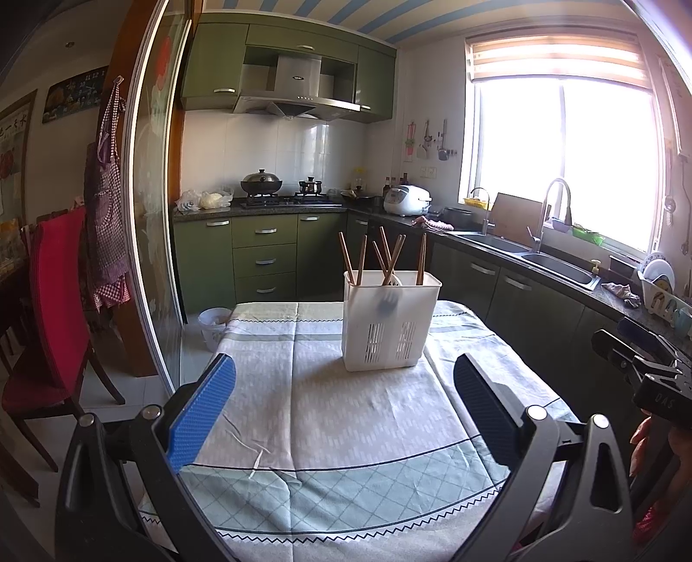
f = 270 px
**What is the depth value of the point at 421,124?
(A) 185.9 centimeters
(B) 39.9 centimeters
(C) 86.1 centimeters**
A

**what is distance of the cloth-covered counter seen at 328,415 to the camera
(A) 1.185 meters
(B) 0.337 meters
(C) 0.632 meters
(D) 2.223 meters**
B

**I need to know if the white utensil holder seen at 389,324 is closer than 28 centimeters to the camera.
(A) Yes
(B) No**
B

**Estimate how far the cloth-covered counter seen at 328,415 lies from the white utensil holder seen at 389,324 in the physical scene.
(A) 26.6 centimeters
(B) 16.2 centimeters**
B

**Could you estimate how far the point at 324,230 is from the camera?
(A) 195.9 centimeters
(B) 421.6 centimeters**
A

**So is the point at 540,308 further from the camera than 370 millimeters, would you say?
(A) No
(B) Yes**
B

